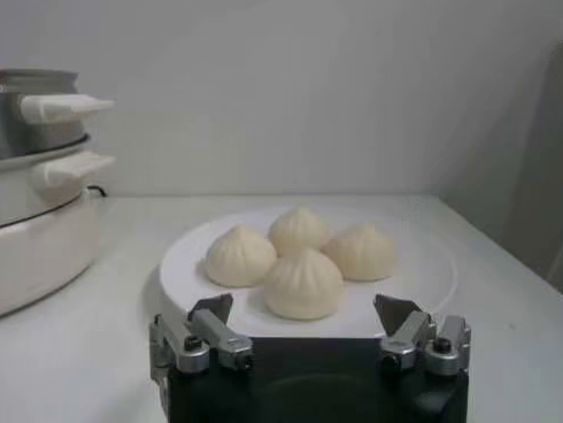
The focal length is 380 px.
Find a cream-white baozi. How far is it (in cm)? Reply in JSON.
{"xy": [240, 254], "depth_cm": 38.5}
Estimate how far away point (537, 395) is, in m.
0.270
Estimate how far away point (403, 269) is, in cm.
41.8
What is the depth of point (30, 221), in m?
0.348
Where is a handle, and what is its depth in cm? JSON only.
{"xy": [54, 107], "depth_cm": 32.4}
